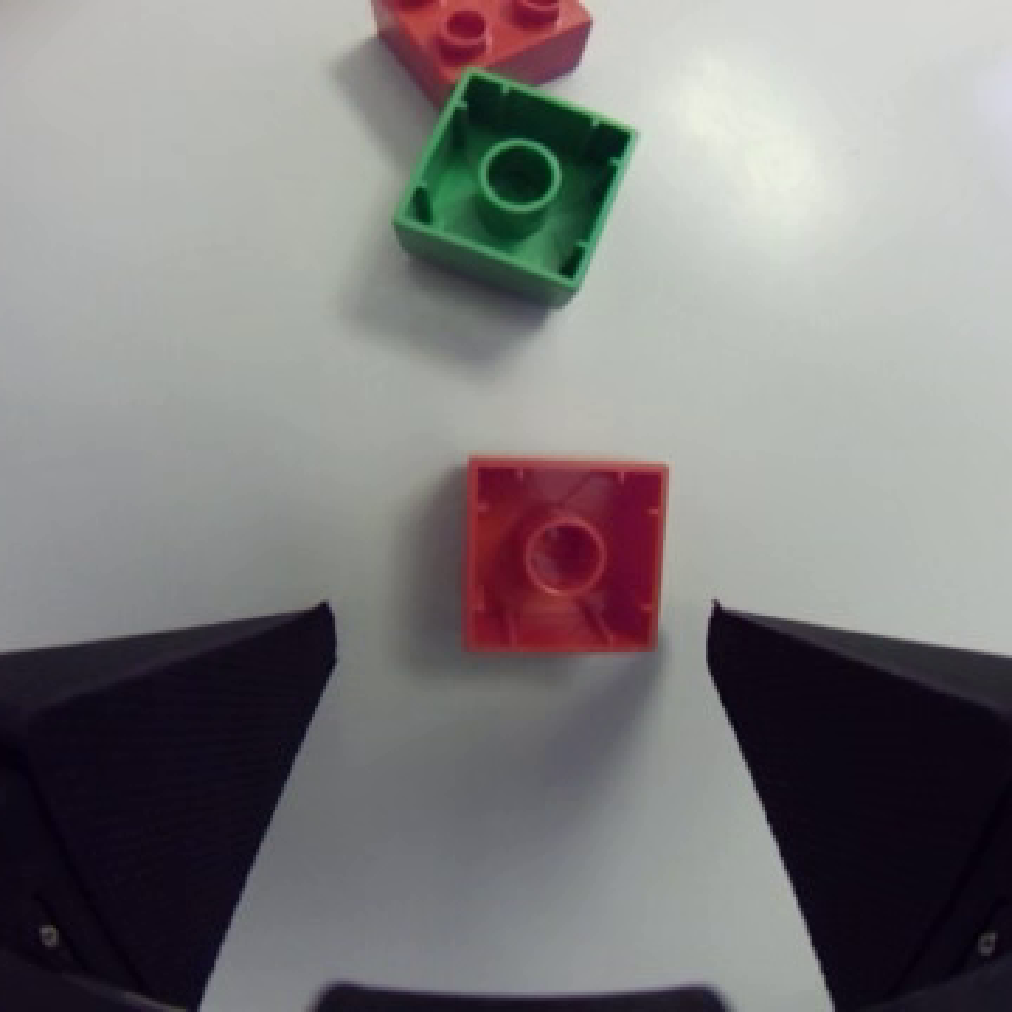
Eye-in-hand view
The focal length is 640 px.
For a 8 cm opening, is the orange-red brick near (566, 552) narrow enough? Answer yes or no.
yes

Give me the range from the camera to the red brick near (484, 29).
9 cm

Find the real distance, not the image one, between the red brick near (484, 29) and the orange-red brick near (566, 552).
9 cm

